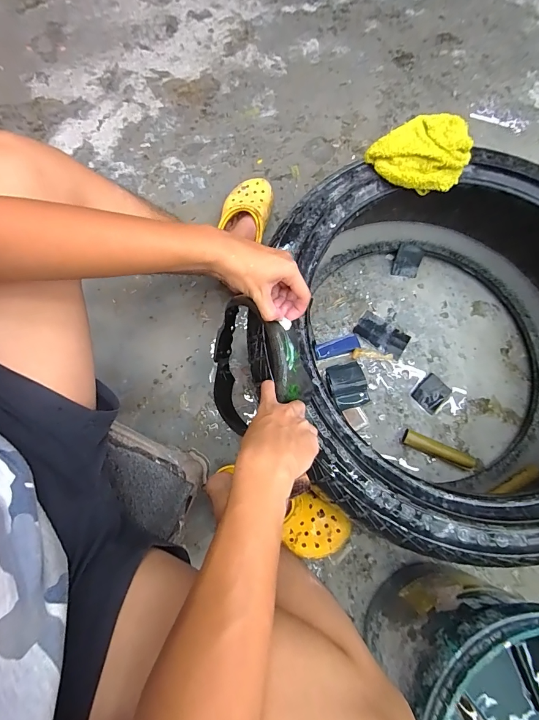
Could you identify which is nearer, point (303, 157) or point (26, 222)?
point (26, 222)

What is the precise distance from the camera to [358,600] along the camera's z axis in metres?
0.643

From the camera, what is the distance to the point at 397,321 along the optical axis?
78.6 centimetres

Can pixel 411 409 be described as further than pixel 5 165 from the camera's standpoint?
Yes

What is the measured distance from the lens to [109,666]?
281mm

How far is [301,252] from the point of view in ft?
1.761

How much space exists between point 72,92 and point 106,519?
1118 millimetres

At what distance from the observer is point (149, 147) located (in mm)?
897

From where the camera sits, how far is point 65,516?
0.337 meters

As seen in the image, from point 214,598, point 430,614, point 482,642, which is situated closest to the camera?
point 214,598

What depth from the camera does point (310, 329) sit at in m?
0.774

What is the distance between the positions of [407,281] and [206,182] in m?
0.551

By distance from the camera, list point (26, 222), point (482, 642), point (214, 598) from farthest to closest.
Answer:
1. point (482, 642)
2. point (26, 222)
3. point (214, 598)

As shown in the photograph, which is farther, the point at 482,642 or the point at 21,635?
the point at 482,642

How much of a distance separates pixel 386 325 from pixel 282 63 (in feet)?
2.701

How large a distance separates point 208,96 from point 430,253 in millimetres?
730

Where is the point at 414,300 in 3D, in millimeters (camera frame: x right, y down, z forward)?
(336, -137, 801)

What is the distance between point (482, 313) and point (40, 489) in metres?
0.879

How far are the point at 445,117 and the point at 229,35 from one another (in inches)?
33.09

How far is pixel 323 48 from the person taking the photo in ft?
3.300

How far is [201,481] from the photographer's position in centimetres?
65.3

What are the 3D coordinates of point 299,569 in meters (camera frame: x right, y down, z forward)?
(0.032, 0.226, 0.374)

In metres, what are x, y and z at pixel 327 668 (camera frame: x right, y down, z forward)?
(0.044, 0.236, 0.266)
